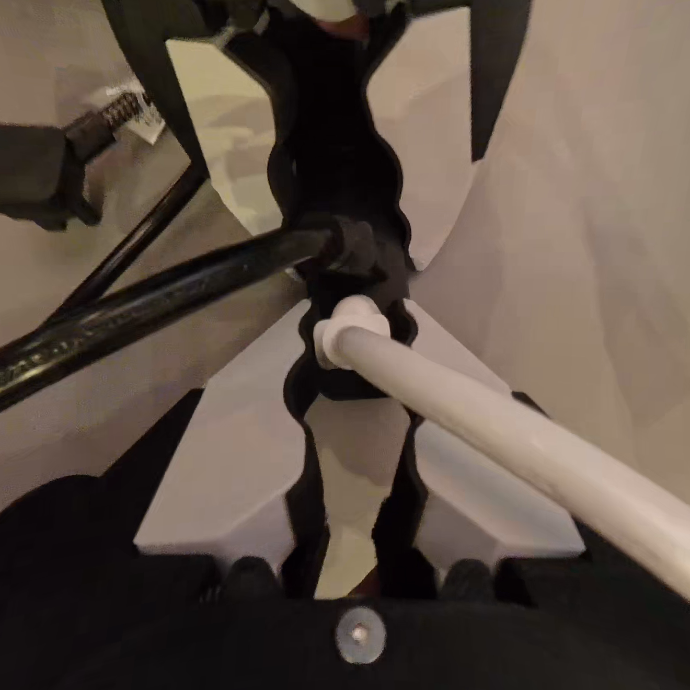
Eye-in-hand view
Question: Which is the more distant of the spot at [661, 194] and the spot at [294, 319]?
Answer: The spot at [661, 194].

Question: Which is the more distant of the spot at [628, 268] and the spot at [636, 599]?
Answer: The spot at [628, 268].

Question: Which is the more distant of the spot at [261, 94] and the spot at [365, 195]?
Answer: The spot at [365, 195].

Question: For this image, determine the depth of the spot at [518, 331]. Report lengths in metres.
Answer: 0.172 meters.

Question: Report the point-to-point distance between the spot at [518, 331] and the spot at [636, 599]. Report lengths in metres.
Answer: 0.127 meters.

